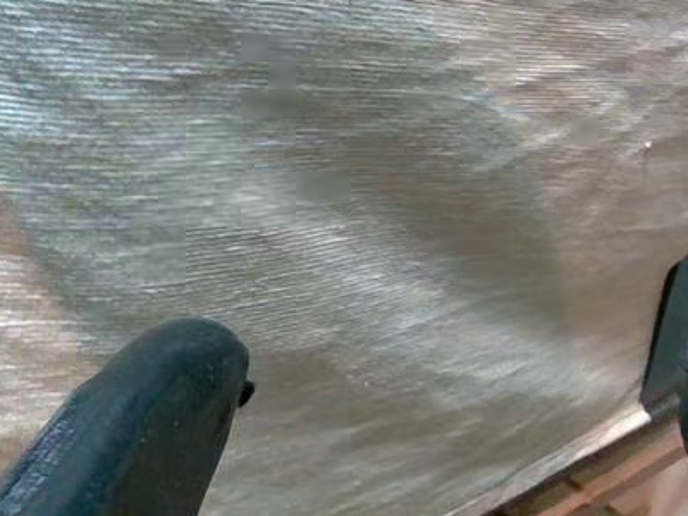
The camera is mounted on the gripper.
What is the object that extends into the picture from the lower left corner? It is a dark, rounded finger that appears to belong to a gripper.
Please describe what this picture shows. The picture shows a close view of a shiny, finely ridged, greyish-brown surface resembling fabric, with dark gripper parts at the lower left and right edges and a reddish-brown area in the lower right corner.
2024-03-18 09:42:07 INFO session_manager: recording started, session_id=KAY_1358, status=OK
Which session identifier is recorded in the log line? The session identifier is KAY_1358.
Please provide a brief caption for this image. Gripper close to a shiny, ridged surface
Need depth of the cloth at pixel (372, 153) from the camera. 223 millimetres
